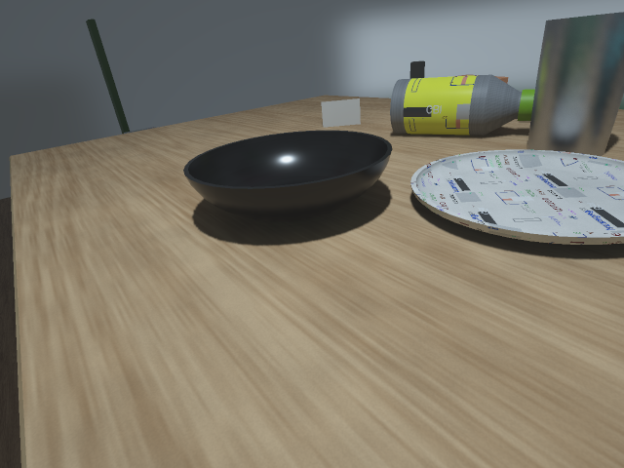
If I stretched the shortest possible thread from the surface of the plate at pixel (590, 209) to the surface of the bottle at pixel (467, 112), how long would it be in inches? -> About 3.3in
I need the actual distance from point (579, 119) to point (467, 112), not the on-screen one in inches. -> About 4.1in
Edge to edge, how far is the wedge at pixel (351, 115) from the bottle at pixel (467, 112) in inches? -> About 2.8in
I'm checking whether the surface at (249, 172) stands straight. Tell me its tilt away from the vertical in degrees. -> About 48 deg
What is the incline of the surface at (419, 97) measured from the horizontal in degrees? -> About 64 deg
